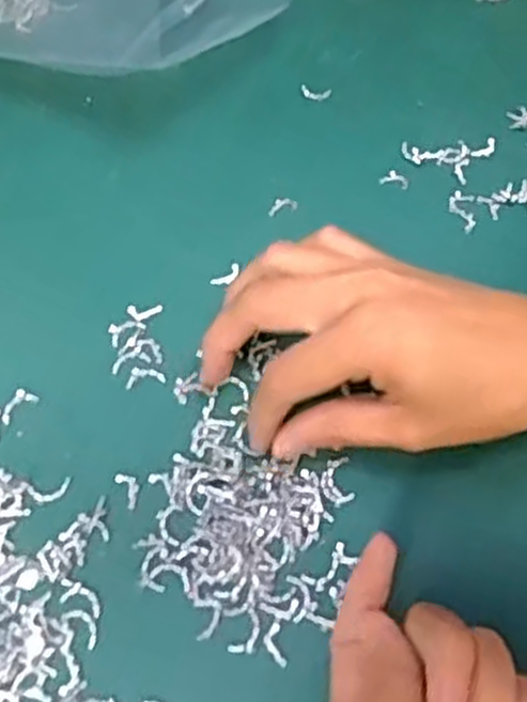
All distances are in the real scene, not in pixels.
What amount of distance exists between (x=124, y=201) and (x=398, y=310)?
0.548ft

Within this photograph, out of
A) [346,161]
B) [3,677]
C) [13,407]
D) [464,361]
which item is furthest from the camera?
[346,161]

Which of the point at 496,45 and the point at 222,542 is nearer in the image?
the point at 222,542

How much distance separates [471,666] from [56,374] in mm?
195

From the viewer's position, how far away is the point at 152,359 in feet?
1.18

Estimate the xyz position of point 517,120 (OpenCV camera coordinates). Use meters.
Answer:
(0.130, -0.117, 0.403)

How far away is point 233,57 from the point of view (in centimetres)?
41.9

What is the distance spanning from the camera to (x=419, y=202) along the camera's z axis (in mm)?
387

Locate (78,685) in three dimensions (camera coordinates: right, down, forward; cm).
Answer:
(-6.1, 11.1, 31.3)

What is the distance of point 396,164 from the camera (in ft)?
1.30

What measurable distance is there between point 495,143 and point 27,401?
24.6 cm

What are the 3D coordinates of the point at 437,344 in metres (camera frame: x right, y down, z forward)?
(0.058, -0.003, 0.274)

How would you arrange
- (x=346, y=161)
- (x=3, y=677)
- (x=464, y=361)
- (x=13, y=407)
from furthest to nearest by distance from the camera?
(x=346, y=161) > (x=13, y=407) > (x=3, y=677) > (x=464, y=361)

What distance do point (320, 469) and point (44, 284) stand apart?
14.5cm

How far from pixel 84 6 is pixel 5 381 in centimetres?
21.3

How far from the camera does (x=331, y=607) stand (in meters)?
0.32

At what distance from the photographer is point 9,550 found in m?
0.33

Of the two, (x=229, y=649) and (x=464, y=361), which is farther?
(x=229, y=649)

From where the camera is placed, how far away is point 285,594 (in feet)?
1.05

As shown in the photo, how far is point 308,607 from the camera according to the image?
31.9 centimetres

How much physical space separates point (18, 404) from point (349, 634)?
157 millimetres

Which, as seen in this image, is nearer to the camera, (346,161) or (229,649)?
(229,649)

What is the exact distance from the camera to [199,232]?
1.261 feet
